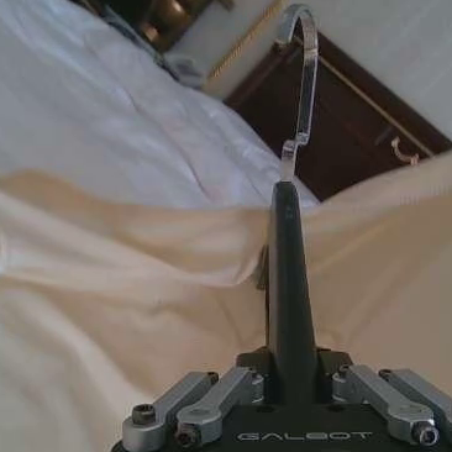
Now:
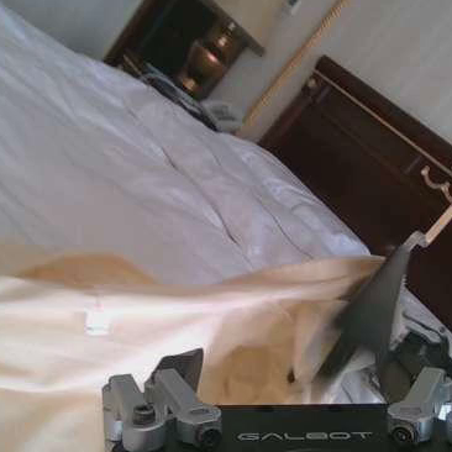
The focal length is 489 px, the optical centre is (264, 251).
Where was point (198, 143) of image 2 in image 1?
[167, 92]
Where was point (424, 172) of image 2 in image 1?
[394, 143]
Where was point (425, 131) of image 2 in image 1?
[397, 101]
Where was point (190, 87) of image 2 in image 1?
[152, 36]
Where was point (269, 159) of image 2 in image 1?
[236, 120]
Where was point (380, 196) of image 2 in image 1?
[348, 165]
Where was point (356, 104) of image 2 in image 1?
[327, 68]
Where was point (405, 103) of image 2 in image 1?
[378, 71]
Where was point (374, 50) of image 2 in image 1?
[349, 13]
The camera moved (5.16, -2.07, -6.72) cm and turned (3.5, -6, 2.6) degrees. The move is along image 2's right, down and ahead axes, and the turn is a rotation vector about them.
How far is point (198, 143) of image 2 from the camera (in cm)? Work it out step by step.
Match in image 1: (167, 92)
Lens distortion: small
Without the rotation = (167, 92) rotated by (-3.5, 6, -2.6) degrees = (214, 130)
Disparity in x = 214 - 198 = 16 px
Pixels from centre = 214 - 264 = -50 px
Depth = (focal length * move right - pixels from centre * move ahead) / disparity = (489 * 5.16 - (-50) * (-6.72)) / 16 = (2523.24 - 336) / 16 = 2187.24 / 16 = 136.7 cm
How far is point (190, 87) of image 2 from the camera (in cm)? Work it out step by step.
Match in image 1: (152, 36)
Lens distortion: small
Without the rotation = (152, 36) rotated by (-3.5, 6, -2.6) degrees = (198, 78)
Disparity in y = 78 - 87 = -9 px, too small to triangulate
Estimated depth ≈ 262.0 cm
